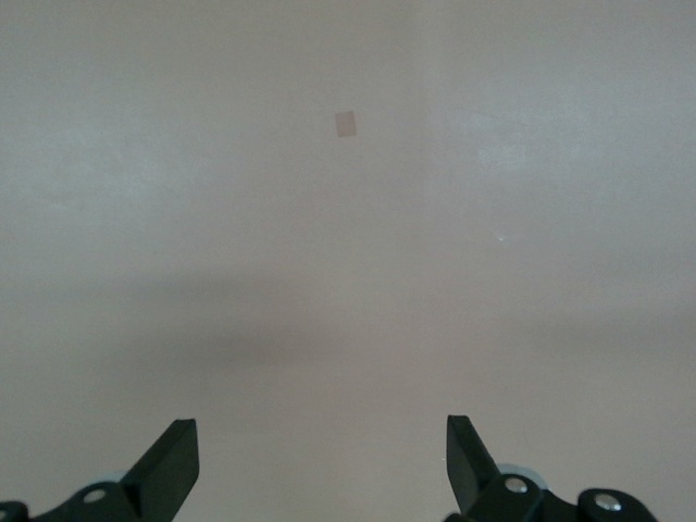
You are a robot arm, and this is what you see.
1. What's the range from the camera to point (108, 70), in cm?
~52.0cm
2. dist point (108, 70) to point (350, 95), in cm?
~30.4cm
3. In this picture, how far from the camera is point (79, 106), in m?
~0.528m
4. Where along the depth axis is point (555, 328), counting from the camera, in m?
~0.560m
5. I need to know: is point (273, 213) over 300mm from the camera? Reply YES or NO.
YES
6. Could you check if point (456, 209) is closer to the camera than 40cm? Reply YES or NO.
NO
